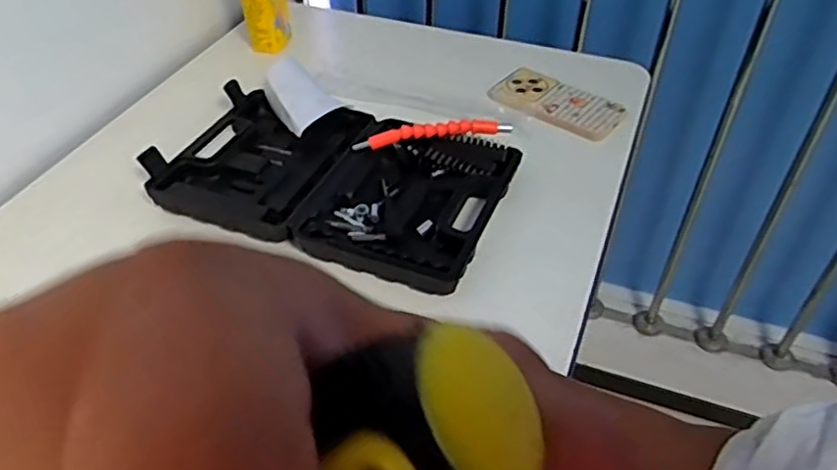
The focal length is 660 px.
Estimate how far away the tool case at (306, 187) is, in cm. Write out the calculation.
Edge pixels: (139, 153), (473, 260)
True size: about 36.9 cm
Size in the image = sqrt((473 - 139)^2 + (260 - 153)^2) = 351 px
Distance = focal length * true size / size in the image = 660 * 36.9 / 351 = 69.4 cm
